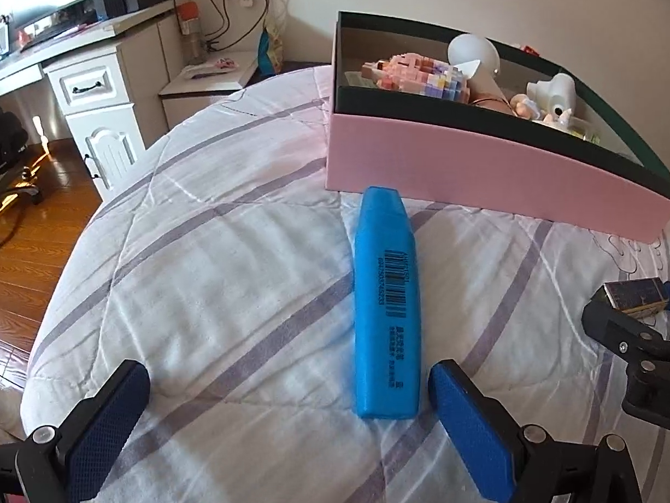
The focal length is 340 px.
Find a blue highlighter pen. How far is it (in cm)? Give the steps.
Position in the image: (385, 303)
Edge pixels: (353, 303), (420, 303)
Span in pixels = 420 - 353 = 67 px
Physical span ≈ 2.5 cm
Depth = focal length · physical span / span in pixels = 340 · 2.5 / 67 = 12.7 cm
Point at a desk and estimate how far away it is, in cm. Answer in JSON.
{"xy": [86, 69], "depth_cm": 73.2}
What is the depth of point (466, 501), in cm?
7.9
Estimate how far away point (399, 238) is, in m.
0.13
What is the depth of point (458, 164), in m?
0.15
